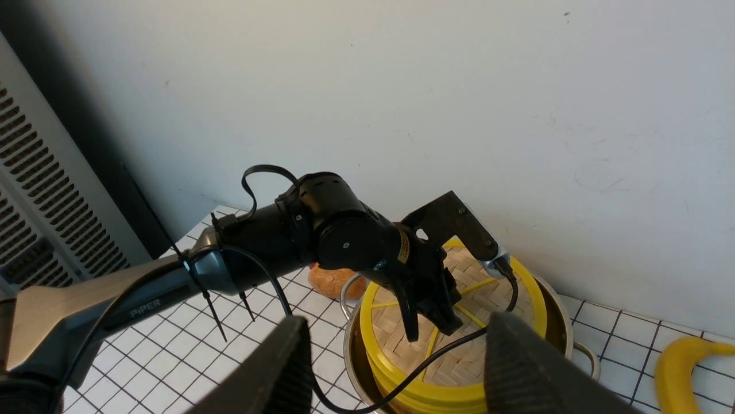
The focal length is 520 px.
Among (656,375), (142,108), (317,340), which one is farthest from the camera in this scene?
(142,108)

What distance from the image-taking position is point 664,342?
2.148 feet

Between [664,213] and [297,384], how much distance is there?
588 mm

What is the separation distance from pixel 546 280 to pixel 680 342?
182 millimetres

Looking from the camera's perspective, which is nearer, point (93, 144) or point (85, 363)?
point (85, 363)

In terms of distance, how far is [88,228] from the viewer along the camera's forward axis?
1.047 meters

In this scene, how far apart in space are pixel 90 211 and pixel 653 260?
3.281ft

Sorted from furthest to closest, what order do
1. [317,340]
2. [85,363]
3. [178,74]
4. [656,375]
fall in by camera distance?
[178,74] → [317,340] → [656,375] → [85,363]

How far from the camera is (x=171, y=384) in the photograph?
76.7cm

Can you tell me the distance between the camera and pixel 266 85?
78.1cm

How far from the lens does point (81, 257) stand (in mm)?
1043

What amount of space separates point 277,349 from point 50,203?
1.055 meters

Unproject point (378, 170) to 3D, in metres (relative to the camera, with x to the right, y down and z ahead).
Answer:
(-0.001, -0.069, 0.778)

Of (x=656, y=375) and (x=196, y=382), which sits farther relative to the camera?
(x=196, y=382)

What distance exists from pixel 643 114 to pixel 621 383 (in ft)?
1.047

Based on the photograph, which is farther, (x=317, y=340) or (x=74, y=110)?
(x=74, y=110)

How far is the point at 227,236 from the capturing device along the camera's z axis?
1.371ft

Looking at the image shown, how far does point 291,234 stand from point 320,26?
34.8 cm

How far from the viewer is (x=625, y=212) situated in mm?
610

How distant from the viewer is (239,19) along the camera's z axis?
0.724 m

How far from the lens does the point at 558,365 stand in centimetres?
9.0

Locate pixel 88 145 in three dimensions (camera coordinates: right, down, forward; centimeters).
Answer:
(-68.8, -16.8, 124.2)

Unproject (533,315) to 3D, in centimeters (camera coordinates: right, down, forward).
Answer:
(18.4, 11.7, 61.7)
